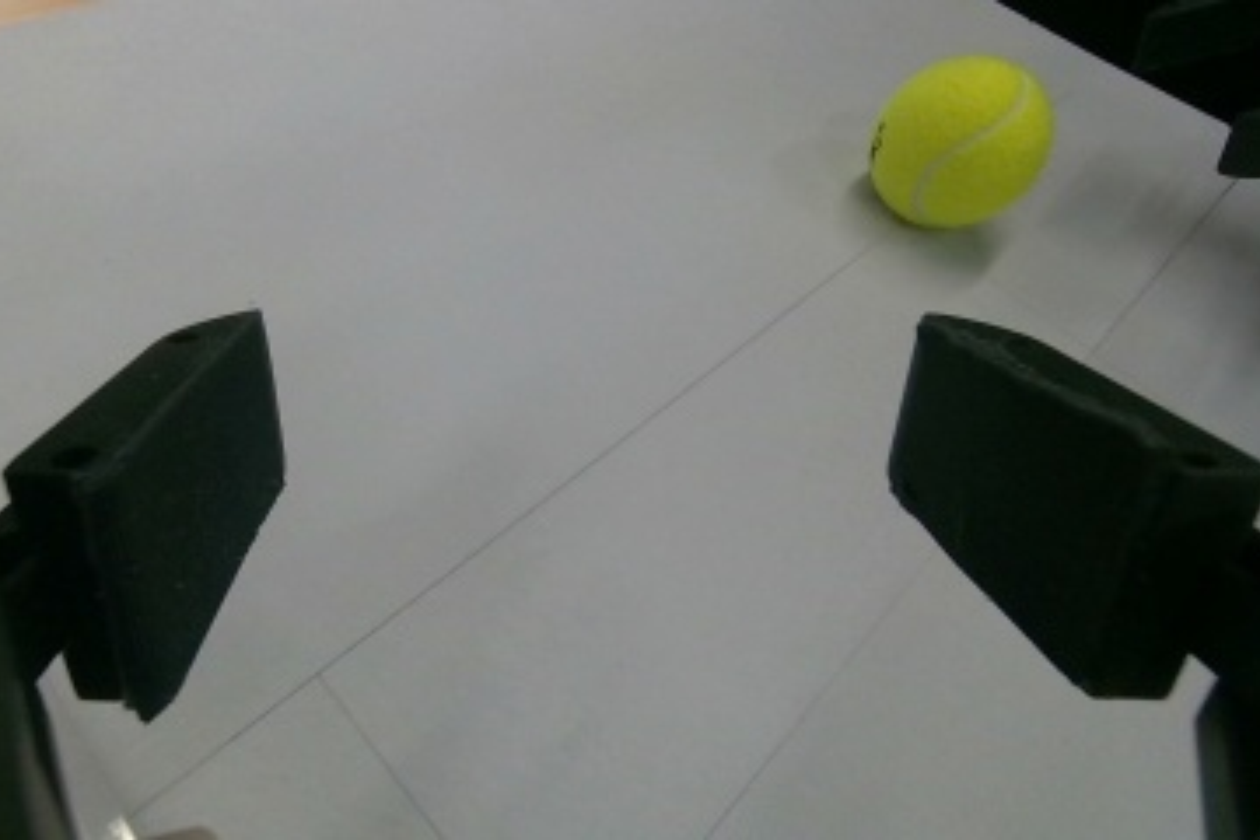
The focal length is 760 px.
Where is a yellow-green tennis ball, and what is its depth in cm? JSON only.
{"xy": [964, 134], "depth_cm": 28.7}
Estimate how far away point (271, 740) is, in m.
0.176
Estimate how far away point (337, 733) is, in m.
0.180
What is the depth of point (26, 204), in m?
0.253
